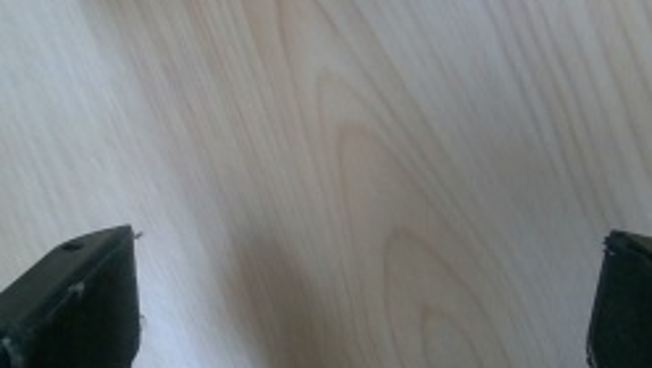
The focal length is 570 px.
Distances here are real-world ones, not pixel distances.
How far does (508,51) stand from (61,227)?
0.411ft

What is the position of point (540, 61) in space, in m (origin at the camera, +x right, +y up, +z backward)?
(0.056, 0.032, -0.155)

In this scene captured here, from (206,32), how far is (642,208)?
12.3 centimetres

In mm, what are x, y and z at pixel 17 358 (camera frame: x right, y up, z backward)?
(-34, -19, -60)

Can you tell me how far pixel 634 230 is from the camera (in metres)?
0.150

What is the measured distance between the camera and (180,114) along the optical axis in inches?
5.89

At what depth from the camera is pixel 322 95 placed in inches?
5.96

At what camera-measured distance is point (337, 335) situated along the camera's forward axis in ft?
0.473

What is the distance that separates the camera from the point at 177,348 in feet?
0.467

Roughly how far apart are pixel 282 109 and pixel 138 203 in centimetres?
4.5

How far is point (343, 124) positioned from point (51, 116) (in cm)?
7.6

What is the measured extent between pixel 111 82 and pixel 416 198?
85 millimetres

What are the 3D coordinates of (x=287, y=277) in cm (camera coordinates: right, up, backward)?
(-1.0, -2.4, -14.5)

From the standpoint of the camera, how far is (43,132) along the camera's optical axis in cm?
14.8

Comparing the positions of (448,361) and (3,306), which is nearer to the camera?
(3,306)

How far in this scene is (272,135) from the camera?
150mm

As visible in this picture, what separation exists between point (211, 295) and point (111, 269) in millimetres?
62

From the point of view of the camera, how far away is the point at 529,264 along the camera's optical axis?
14.8 centimetres

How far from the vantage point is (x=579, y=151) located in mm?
152

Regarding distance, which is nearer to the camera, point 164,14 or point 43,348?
point 43,348
